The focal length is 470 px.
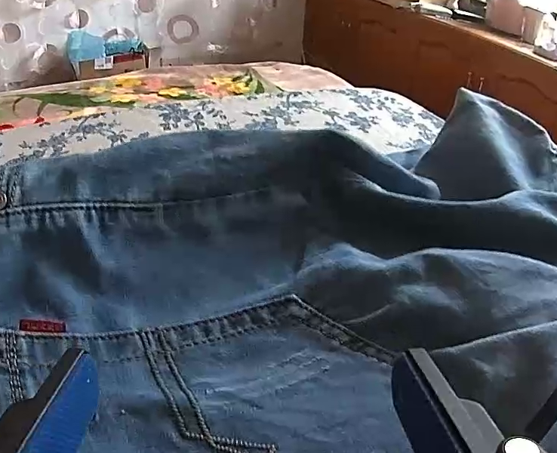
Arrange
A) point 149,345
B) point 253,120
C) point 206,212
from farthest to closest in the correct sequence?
point 253,120 > point 206,212 > point 149,345

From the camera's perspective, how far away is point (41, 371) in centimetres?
16.7

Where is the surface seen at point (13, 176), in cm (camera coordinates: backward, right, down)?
(-19.1, -12.2, -2.4)

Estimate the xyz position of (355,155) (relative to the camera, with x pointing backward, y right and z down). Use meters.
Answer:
(-0.280, 0.047, -0.043)

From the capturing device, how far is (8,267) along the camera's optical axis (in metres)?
0.18

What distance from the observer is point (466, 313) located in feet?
0.66

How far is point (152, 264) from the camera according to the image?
0.729ft

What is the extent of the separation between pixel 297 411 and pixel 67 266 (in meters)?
0.12

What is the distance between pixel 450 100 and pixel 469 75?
125 millimetres

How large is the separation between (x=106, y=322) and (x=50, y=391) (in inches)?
4.38

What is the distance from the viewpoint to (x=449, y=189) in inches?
13.42

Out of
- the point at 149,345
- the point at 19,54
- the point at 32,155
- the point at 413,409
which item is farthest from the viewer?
the point at 19,54

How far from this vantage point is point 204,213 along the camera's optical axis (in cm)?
24.4

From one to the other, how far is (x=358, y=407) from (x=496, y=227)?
0.493ft

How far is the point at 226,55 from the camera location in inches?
82.80

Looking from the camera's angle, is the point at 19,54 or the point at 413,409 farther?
the point at 19,54

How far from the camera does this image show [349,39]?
197.2 cm

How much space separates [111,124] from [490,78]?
1373 millimetres

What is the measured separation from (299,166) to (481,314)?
0.13m

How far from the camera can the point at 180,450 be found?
15.1 centimetres

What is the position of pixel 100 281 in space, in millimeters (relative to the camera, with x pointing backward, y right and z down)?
(-206, -83, 26)

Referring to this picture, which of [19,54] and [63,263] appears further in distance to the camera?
[19,54]

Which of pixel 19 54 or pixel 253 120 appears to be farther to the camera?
pixel 19 54
